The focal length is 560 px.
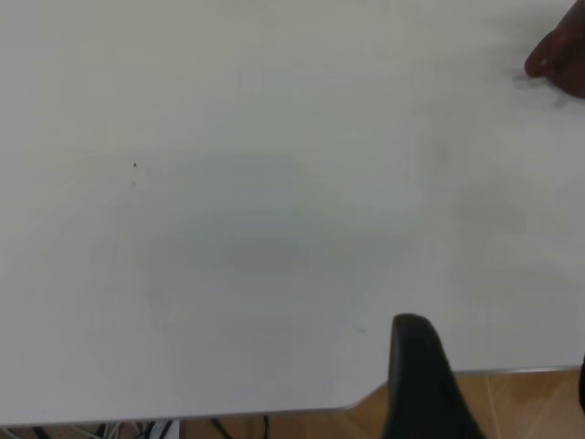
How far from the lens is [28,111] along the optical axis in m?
0.567

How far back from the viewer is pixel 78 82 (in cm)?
58.4

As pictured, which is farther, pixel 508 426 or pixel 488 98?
pixel 508 426

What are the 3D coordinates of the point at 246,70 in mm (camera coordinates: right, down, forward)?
(-56, -165, 597)

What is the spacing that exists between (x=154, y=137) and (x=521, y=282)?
0.371 metres

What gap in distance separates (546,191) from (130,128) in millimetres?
410

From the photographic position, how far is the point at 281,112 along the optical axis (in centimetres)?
57.4

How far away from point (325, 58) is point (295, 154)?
4.96 inches

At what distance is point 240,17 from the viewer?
2.062ft

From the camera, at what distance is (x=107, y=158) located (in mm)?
545

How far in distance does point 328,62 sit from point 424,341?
533 mm

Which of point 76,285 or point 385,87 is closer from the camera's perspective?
point 76,285

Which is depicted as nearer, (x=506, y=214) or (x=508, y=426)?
(x=506, y=214)

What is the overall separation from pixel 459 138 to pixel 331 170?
5.32 inches

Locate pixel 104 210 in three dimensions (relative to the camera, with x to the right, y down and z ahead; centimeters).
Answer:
(-17.9, -1.4, 52.1)

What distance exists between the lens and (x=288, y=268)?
19.68 inches

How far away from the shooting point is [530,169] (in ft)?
1.808

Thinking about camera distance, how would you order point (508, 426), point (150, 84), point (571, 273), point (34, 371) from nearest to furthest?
1. point (34, 371)
2. point (571, 273)
3. point (150, 84)
4. point (508, 426)

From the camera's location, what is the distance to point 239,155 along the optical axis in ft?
1.806

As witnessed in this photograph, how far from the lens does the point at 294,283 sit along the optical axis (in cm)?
49.4

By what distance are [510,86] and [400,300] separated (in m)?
0.273

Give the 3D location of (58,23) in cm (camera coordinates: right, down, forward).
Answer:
(-26.2, -22.2, 61.8)

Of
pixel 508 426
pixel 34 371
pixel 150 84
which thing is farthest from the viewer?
pixel 508 426
